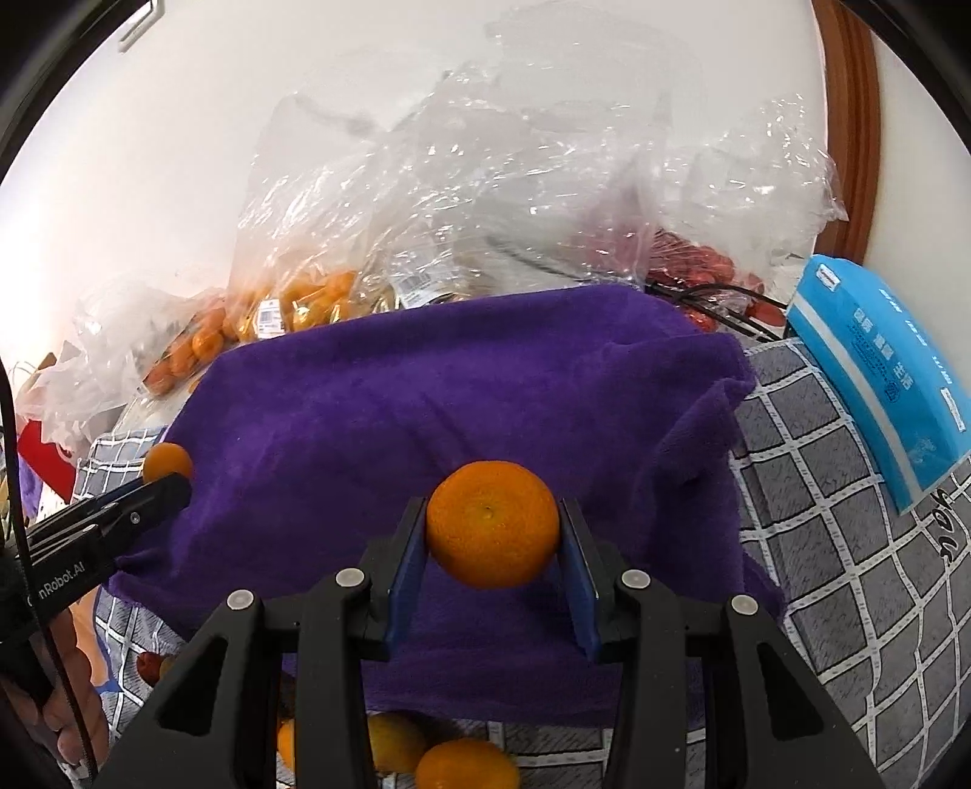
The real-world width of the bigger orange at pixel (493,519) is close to 1.5 inches.
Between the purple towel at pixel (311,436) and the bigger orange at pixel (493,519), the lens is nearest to the bigger orange.
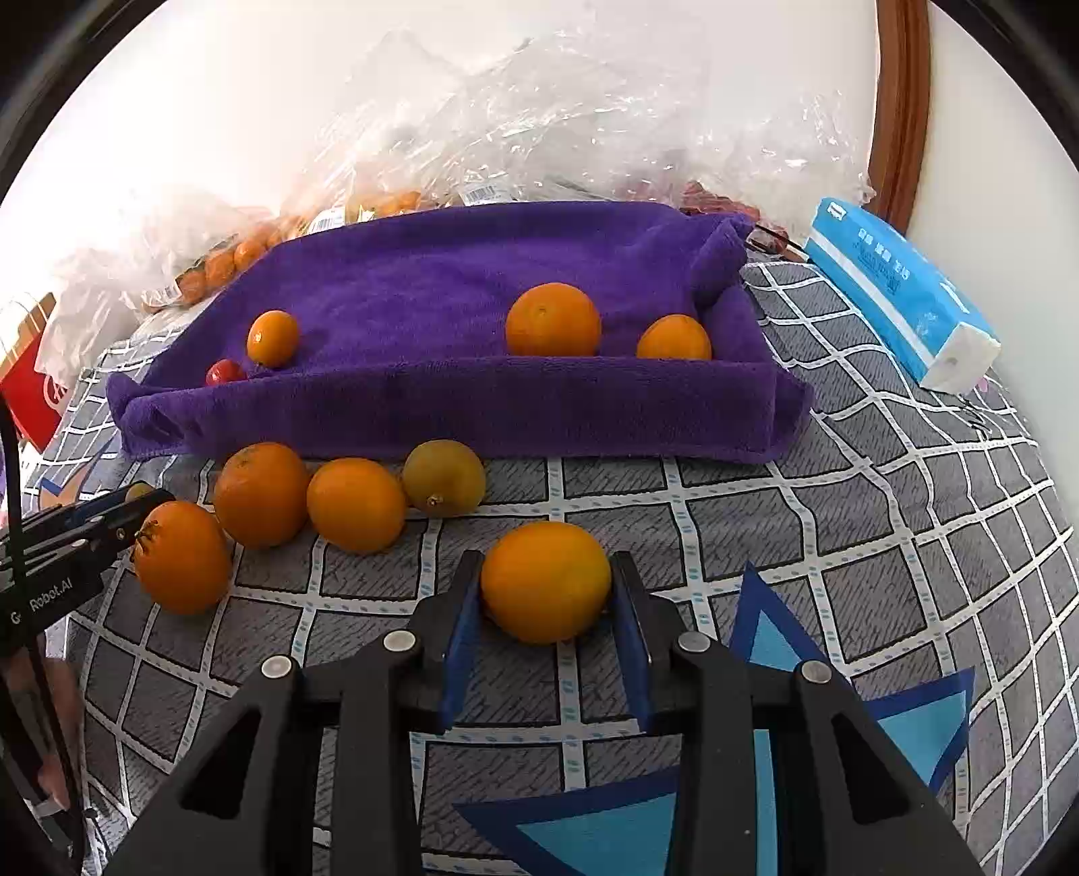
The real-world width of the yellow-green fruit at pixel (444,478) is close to 1.1 inches.
